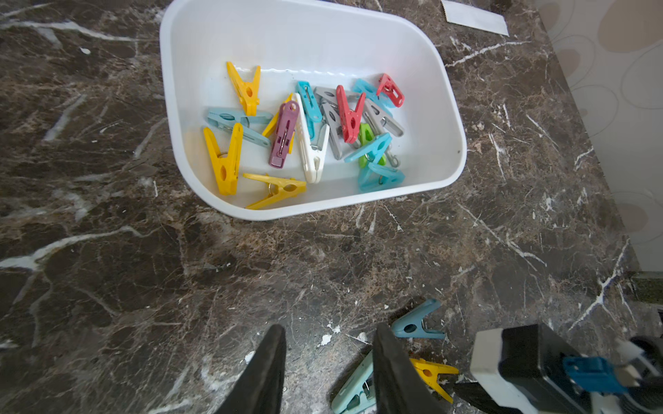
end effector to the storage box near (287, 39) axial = 19.1 centimeters
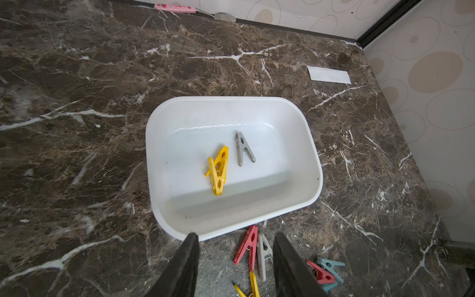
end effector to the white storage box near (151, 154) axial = 9.9 centimeters
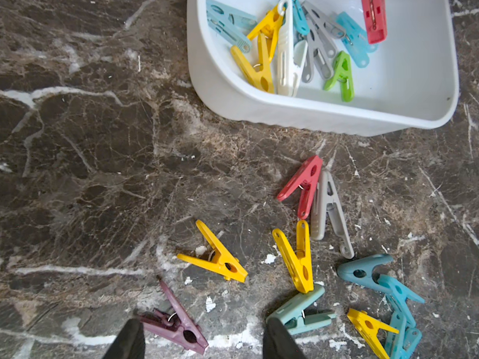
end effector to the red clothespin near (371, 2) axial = 18.8 centimeters
